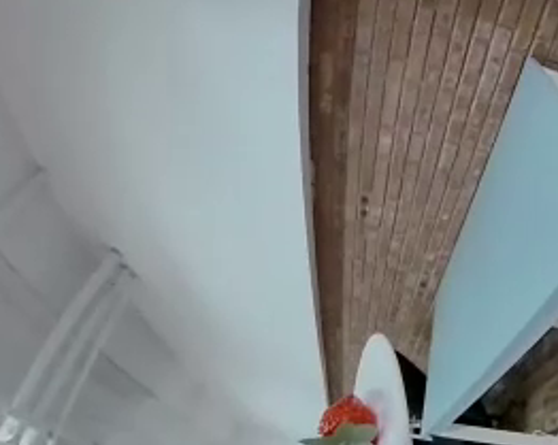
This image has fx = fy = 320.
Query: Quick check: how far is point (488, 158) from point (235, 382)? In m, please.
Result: My estimate is 3.321 meters.
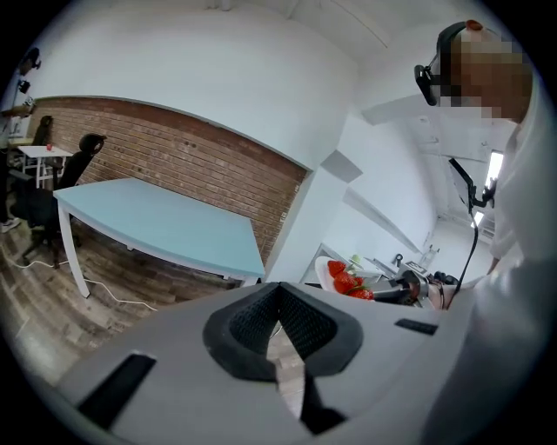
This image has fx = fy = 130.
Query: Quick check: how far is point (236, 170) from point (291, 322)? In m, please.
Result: My estimate is 1.207 meters.
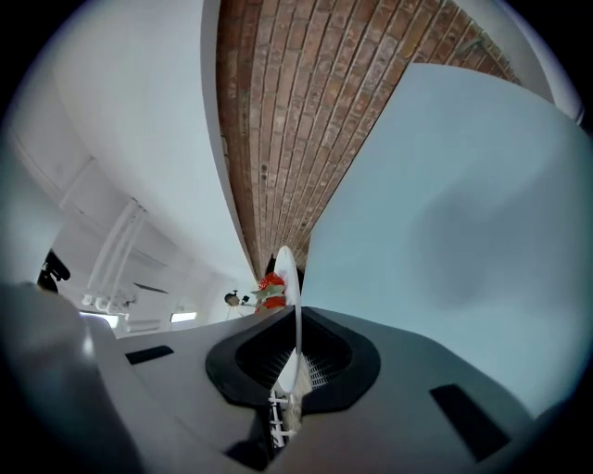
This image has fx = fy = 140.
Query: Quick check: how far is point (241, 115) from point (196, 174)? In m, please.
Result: My estimate is 0.445 meters.
